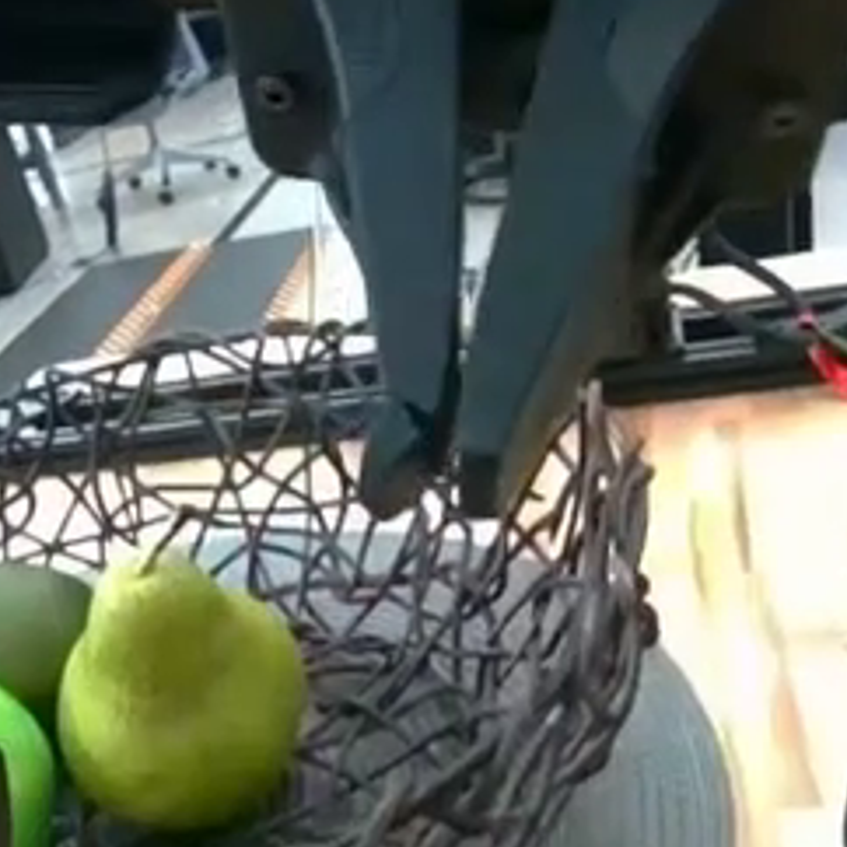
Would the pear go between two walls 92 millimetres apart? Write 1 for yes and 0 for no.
1
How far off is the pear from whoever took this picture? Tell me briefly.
About 326 millimetres.
